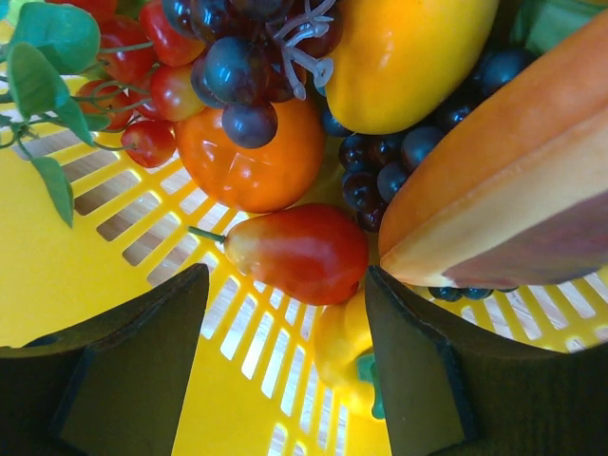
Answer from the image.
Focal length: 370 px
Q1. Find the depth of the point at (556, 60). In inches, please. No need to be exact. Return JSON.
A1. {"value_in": 3}

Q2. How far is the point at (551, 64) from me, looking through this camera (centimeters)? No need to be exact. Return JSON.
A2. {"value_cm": 8}

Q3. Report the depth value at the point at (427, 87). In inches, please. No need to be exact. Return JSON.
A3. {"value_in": 5}

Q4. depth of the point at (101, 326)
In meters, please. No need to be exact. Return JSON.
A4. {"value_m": 0.08}

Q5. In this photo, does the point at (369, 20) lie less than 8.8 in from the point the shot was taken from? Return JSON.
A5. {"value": true}

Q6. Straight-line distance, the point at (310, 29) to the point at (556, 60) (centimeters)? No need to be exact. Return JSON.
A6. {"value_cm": 6}

